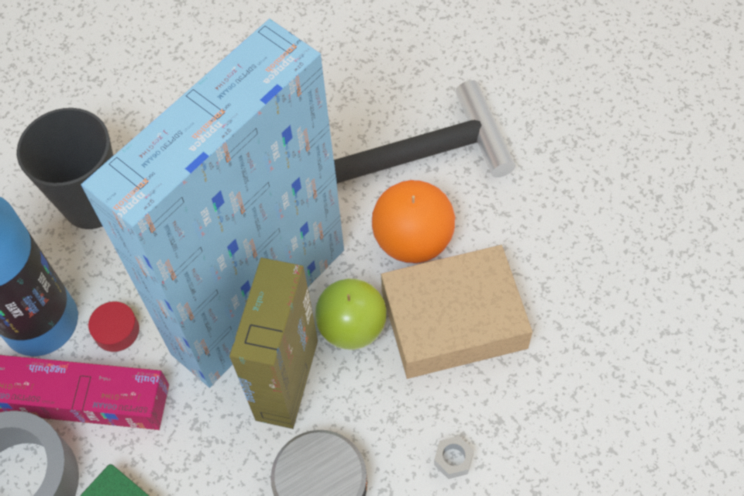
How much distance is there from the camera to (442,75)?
3.885 feet

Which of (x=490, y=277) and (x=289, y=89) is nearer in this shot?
(x=289, y=89)

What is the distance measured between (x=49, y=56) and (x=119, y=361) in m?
0.390

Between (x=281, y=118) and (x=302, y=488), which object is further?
(x=302, y=488)

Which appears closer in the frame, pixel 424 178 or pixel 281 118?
pixel 281 118

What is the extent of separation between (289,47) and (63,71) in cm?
49.1

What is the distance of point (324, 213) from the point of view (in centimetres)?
98.9

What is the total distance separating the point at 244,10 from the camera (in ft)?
4.056

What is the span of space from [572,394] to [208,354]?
341mm

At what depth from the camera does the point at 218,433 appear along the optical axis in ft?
3.284

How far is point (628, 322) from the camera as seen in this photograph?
104.0 cm

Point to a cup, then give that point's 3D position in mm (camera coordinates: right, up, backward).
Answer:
[65,159], at (-313, 91, -1096)

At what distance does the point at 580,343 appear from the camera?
1031 millimetres

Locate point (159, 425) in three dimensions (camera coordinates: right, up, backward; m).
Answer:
(-0.199, -0.166, -1.000)

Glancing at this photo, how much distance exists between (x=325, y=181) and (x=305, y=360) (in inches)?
6.72

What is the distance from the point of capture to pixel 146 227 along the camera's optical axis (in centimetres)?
75.5

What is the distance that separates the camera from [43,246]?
1.100 meters

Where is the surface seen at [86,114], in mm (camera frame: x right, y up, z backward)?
(-278, 130, -1044)
